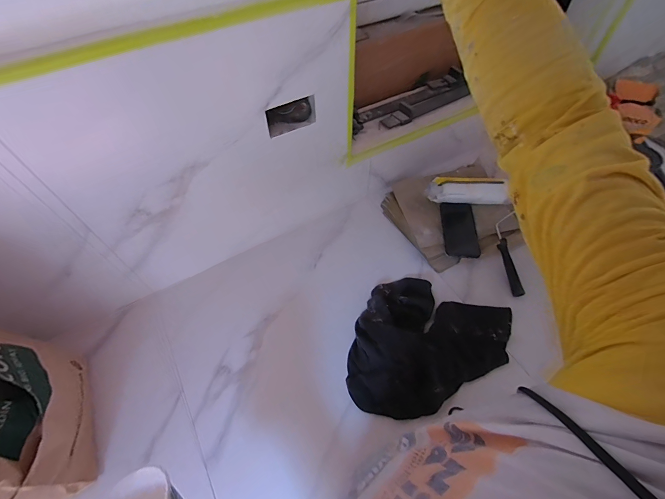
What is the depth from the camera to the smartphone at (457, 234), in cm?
82.0
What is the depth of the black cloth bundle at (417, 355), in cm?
64.5
